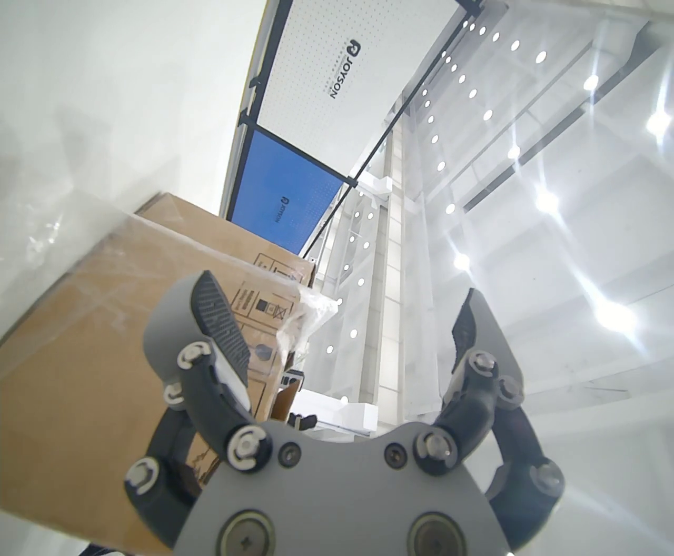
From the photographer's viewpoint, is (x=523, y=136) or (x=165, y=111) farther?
(x=523, y=136)

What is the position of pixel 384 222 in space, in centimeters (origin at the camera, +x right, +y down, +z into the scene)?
(105.5, -140.8, 640.3)

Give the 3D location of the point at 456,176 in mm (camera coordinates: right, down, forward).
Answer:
(2334, -2109, 5127)

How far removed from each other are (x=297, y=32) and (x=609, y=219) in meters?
4.124

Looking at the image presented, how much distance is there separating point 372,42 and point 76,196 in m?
2.180

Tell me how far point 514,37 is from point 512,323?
525.0 cm

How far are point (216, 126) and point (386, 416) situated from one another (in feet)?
18.288

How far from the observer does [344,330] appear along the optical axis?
19.572 ft

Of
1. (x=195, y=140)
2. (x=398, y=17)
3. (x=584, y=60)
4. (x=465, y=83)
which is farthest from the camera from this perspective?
(x=465, y=83)

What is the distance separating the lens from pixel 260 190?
269.1 cm

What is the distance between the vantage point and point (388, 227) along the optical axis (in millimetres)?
6107

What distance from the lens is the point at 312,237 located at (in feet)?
10.487

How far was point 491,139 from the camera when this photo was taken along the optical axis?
14.846 ft

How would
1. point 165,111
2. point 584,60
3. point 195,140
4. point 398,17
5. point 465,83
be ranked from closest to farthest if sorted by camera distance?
1. point 165,111
2. point 195,140
3. point 398,17
4. point 584,60
5. point 465,83

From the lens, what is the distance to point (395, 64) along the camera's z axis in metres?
1.704

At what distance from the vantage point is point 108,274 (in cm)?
16.8

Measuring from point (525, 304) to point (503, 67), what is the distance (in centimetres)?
441.2

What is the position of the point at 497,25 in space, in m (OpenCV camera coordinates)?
(2.976, -4.907, 4.372)

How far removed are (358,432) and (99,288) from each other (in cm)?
554.6

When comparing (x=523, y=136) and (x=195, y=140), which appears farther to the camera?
(x=523, y=136)

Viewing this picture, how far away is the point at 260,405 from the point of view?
17.1 cm

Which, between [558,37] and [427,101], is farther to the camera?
[427,101]

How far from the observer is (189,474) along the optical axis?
68 mm
